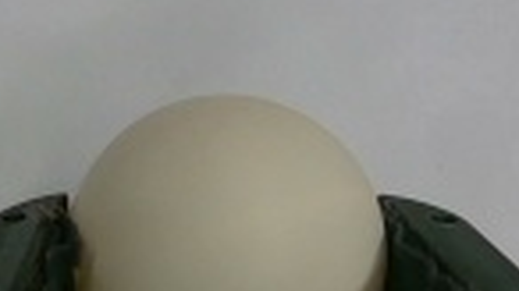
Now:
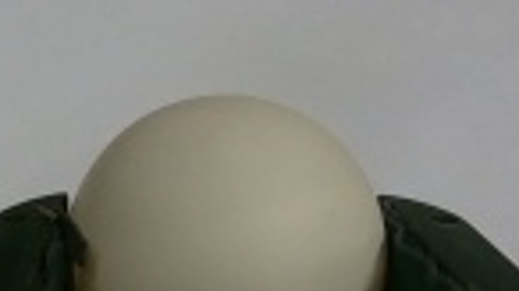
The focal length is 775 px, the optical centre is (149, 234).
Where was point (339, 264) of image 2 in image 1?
moved
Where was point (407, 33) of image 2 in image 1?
out of view
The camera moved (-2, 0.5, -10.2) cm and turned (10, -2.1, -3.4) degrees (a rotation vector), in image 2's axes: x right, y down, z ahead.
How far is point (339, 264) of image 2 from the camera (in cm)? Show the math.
In image 1: it moved, so can't triangulate
Depth ~ 9.0 cm
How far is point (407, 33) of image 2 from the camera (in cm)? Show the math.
In image 1: out of view, so can't triangulate
Depth ~ 33.1 cm
